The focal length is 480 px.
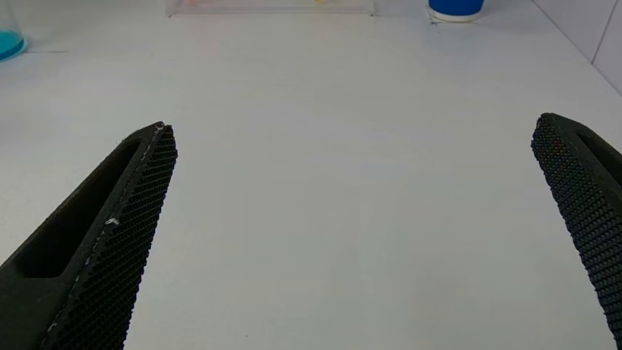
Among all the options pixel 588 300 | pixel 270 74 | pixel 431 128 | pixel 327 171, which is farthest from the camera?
pixel 270 74

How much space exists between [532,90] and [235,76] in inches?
10.22

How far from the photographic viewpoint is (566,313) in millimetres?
238

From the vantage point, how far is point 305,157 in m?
0.337

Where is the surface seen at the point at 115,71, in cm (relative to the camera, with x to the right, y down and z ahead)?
(-18.0, -9.6, 43.5)

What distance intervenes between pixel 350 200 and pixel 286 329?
97 mm

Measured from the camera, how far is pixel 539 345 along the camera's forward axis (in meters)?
0.226

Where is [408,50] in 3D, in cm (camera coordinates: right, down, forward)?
(9.6, -12.2, 46.0)

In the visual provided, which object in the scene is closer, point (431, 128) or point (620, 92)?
point (431, 128)

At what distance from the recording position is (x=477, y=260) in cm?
26.5

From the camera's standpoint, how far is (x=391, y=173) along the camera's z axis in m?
0.322

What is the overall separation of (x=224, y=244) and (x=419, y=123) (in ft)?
0.591

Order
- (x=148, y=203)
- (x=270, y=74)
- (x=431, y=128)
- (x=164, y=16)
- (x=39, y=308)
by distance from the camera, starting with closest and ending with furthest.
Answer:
(x=39, y=308) → (x=148, y=203) → (x=431, y=128) → (x=270, y=74) → (x=164, y=16)

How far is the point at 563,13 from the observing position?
48.4 cm

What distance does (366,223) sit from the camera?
0.288 metres

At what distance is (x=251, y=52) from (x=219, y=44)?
0.039m

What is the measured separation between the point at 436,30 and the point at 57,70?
0.377 metres

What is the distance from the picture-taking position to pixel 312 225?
0.940 feet

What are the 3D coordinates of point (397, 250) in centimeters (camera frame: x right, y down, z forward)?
(4.9, 4.3, 27.2)

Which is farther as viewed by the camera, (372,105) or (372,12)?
(372,12)

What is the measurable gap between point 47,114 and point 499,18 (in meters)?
0.461

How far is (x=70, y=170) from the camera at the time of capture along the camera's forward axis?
0.329m

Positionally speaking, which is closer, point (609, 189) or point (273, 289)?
point (609, 189)
